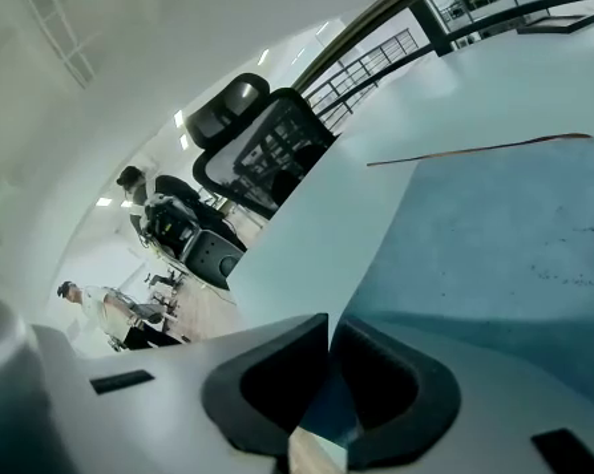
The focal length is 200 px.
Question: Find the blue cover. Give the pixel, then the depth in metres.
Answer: 510,243, 0.068m

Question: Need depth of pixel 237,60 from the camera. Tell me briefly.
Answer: 2.475m.

